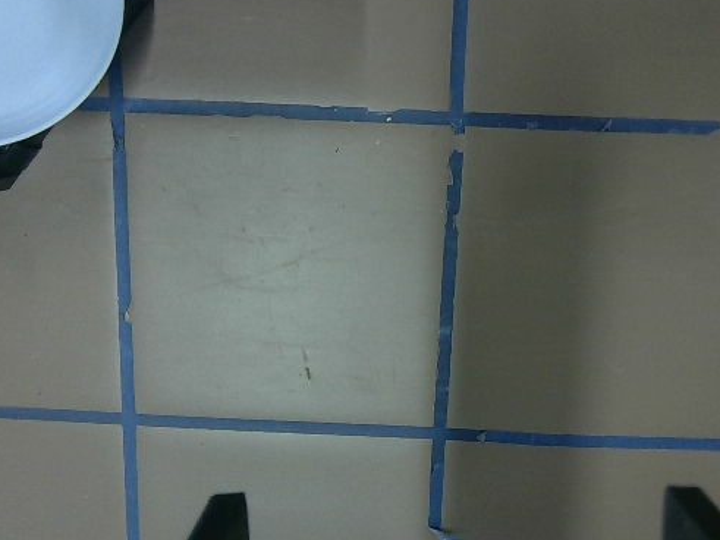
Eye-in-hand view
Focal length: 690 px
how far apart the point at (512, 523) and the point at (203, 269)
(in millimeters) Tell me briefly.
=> Around 317 mm, point to point.
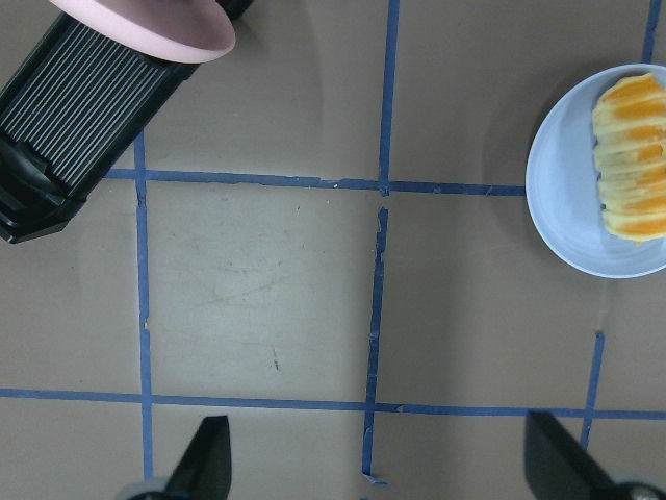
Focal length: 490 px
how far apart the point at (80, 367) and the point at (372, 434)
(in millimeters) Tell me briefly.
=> Around 326 mm, point to point.
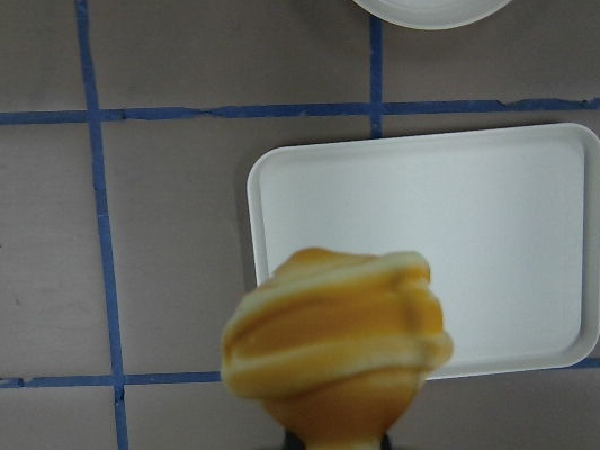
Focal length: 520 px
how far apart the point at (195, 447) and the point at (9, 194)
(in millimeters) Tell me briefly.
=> Around 290 mm, point to point.
